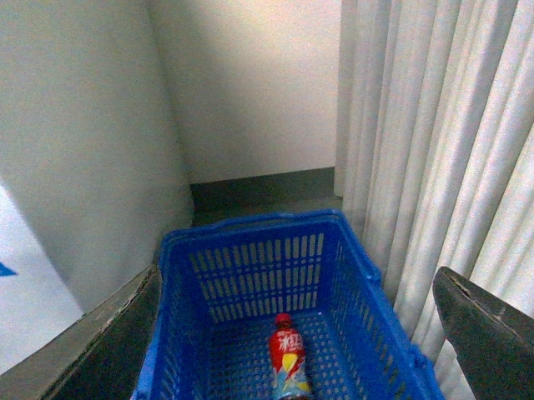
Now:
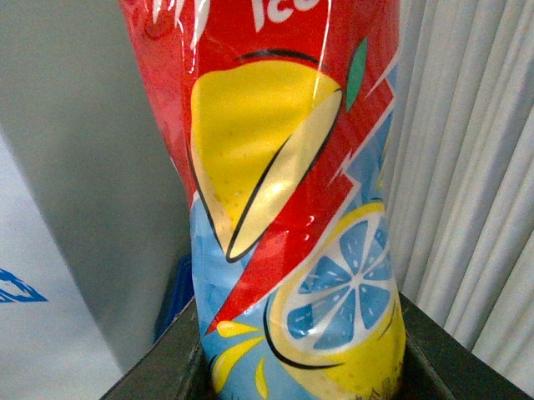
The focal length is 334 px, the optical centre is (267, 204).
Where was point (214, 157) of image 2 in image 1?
moved
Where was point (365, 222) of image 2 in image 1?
moved
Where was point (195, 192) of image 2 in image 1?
moved
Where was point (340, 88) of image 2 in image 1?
moved
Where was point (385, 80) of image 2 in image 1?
moved
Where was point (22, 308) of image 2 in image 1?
out of view
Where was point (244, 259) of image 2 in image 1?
moved
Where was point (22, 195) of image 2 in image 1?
out of view
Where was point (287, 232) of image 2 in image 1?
moved
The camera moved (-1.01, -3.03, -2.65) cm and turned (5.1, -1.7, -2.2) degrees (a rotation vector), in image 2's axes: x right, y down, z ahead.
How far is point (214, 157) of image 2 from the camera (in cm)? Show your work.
In image 1: it moved, so can't triangulate
Depth ≈ 6.3 cm
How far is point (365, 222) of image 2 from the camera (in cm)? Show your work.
In image 1: it moved, so can't triangulate
Depth ≈ 6.6 cm
